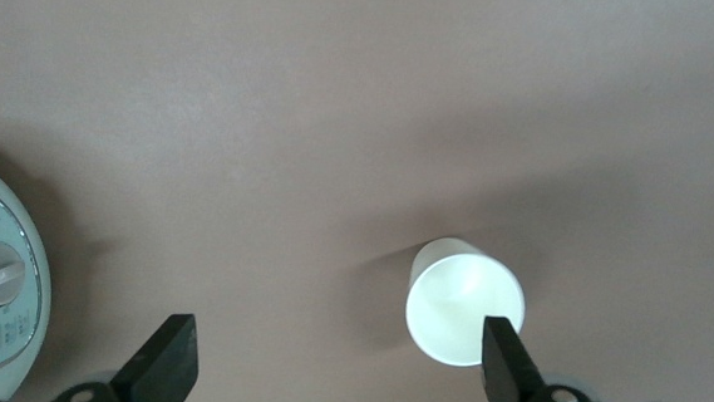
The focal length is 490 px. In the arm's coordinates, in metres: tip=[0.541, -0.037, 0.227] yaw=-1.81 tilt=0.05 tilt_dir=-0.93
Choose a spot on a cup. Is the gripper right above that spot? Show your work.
Cup: pixel (459, 285)
Where the gripper would land: (348, 222)
Gap right in the picture ≈ 0.081 m
Gap up in the picture ≈ -0.043 m
Picture right, in the arm's axes = (cos(yaw), sin(yaw)) = (cos(-1.81), sin(-1.81)) = (-0.237, -0.972)
Picture up, in the arm's axes = (-sin(yaw), cos(yaw)) = (0.972, -0.237)
Move = gap right · picture right + gap up · picture up = 0.081 · (-0.237, -0.972) + (-0.043) · (0.972, -0.237) = (-0.061, -0.069) m
Goal = tip + move = (0.541, -0.037) + (-0.061, -0.069) = (0.480, -0.106) m
Distance to move = √((-0.061)² + (-0.069)²) = 0.092 m
Lined up (within 0.02 m)? 0.092 ≥ 0.02, so no
